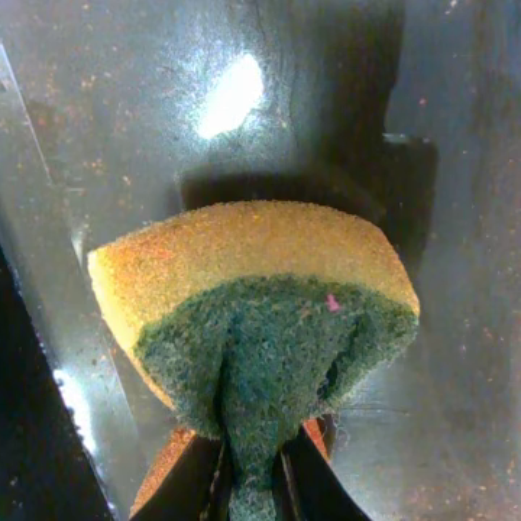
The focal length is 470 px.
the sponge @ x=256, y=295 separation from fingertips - 4 cm
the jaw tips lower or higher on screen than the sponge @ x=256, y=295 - lower
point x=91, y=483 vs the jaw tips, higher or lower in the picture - lower
